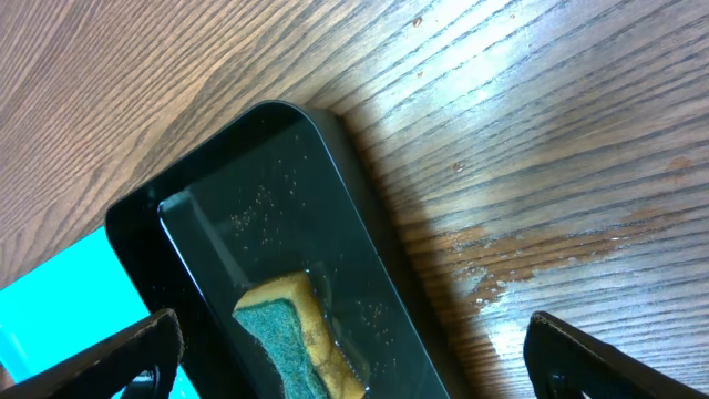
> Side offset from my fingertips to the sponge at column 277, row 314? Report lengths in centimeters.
left 4.4
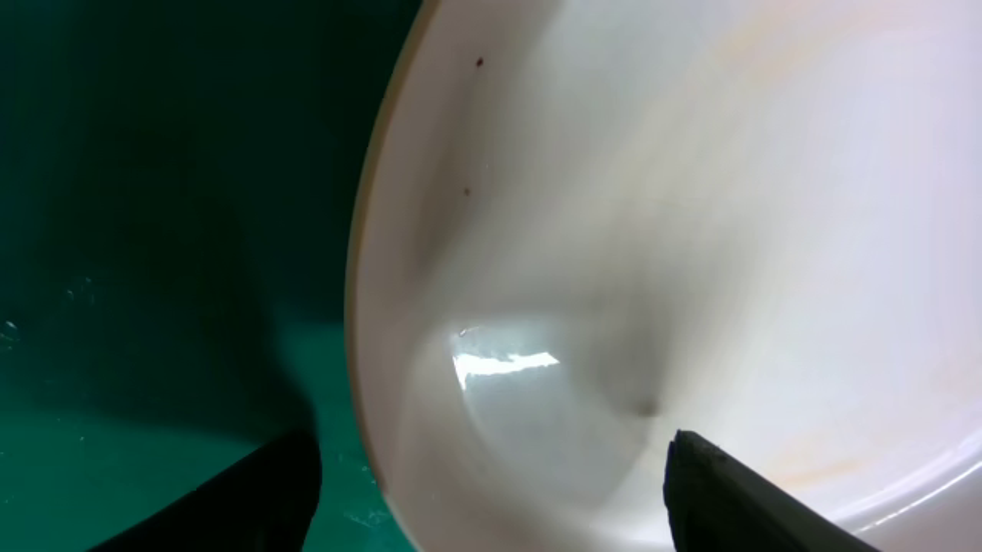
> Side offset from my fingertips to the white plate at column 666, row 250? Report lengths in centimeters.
right 3.3
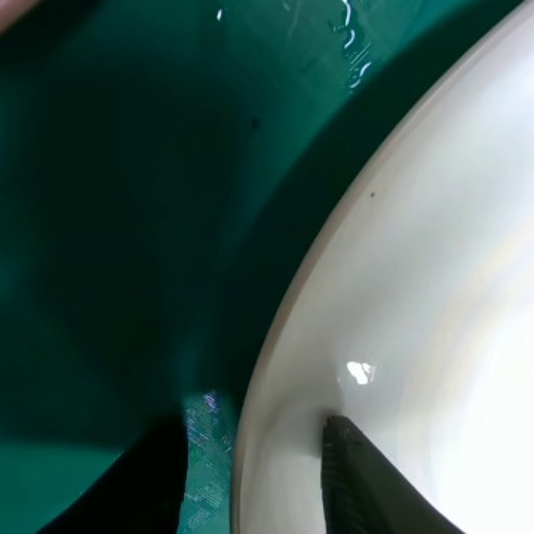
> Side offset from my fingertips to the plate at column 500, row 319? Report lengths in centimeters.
right 4.9
